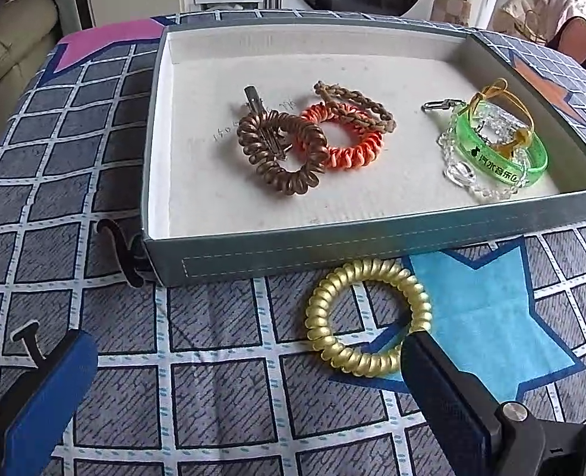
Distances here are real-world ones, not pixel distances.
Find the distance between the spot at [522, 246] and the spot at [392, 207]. 8.6 centimeters
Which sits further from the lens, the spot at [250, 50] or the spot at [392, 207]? the spot at [250, 50]
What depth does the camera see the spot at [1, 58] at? 50.2 centimeters
